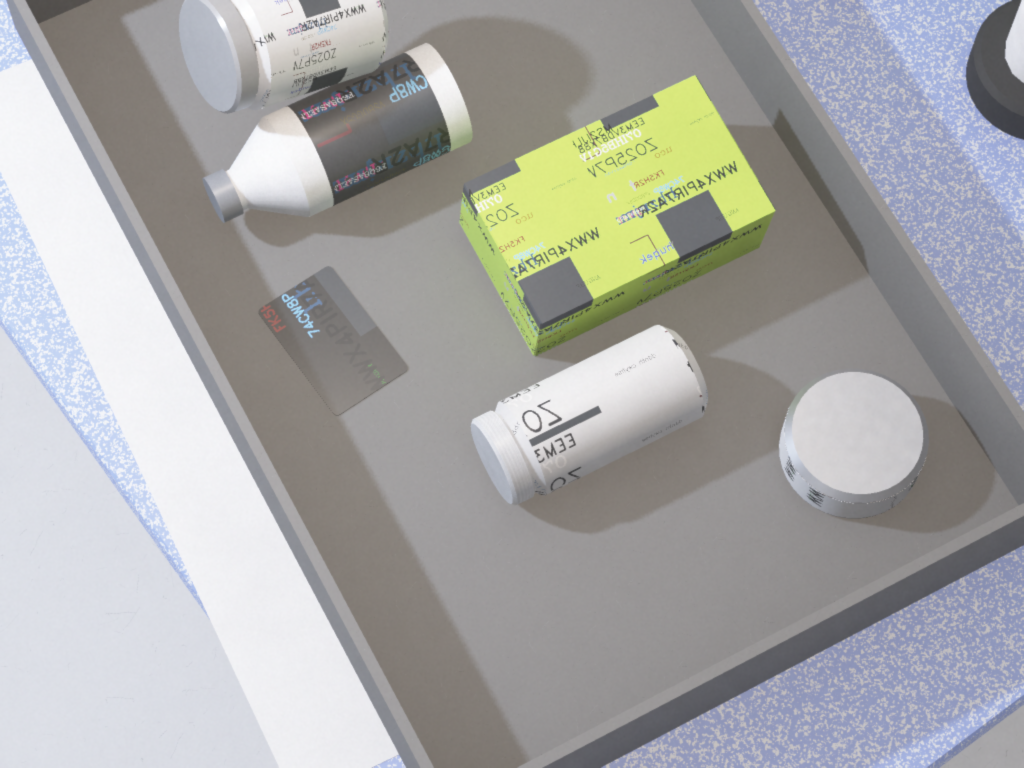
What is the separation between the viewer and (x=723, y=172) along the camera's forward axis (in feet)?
4.91

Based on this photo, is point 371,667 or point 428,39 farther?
point 428,39

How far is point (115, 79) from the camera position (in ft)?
5.21

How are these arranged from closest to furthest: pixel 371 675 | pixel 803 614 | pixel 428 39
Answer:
1. pixel 371 675
2. pixel 803 614
3. pixel 428 39

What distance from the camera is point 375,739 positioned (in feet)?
4.69

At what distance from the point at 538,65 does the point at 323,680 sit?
16.71 inches

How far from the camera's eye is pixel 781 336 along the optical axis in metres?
1.53

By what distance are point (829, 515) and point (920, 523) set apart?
0.177 ft

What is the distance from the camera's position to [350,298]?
153.2 cm

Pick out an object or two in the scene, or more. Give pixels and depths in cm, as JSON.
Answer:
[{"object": "jar", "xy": [278, 47], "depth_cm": 145.1}, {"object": "bottle", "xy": [346, 139], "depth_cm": 150.4}]

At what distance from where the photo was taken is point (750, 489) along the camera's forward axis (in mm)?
1488

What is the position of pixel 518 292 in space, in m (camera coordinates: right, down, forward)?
(0.004, -0.054, 1.478)

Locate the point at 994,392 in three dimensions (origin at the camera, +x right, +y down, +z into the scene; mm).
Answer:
(278, 5, 1442)

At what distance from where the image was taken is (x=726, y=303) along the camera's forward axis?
153.5cm

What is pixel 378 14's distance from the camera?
1.48 meters

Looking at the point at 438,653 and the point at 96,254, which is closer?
the point at 438,653

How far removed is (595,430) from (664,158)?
0.578ft

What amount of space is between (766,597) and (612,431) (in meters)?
0.13
